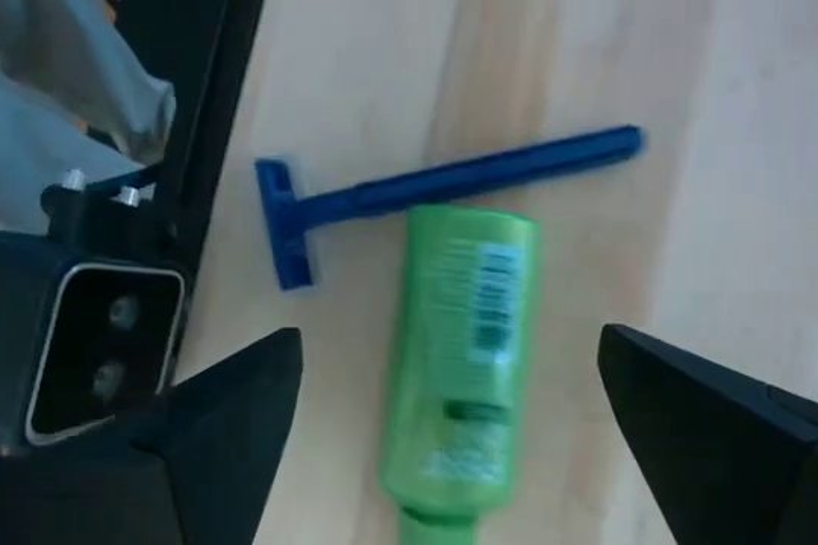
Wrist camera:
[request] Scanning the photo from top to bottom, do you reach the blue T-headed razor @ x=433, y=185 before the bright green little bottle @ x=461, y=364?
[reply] yes
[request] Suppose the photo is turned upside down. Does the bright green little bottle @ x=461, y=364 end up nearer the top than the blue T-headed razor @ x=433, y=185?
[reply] yes
